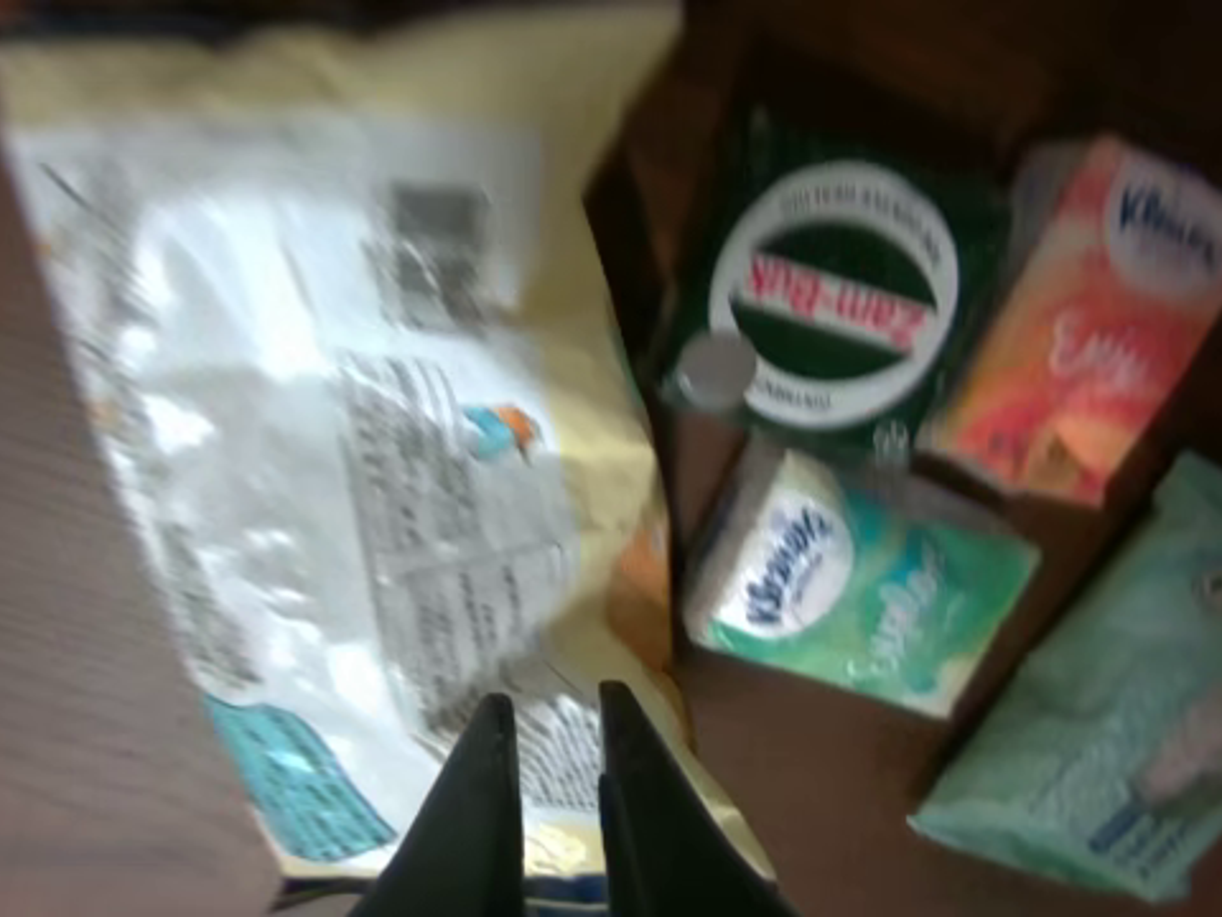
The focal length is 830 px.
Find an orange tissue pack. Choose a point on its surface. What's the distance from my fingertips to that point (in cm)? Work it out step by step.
Where the fingertips would meet: pixel (530, 758), depth ≈ 9.5 cm
Orange tissue pack: pixel (1085, 322), depth ≈ 18.0 cm
Ahead = object depth - fingertip depth = 18.0 - 9.5 = 8.5 cm
Right of the fingertips ≈ 12.2 cm
Down from the fingertips ≈ -6.4 cm
Distance = √(ahead² + right² + down²) = √(8.5² + 12.2² + (-6.4)²) = 16.2 cm
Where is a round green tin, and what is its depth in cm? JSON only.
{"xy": [821, 268], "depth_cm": 17.5}
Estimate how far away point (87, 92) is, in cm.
14.7
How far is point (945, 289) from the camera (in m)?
0.178
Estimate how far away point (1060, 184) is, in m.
0.179
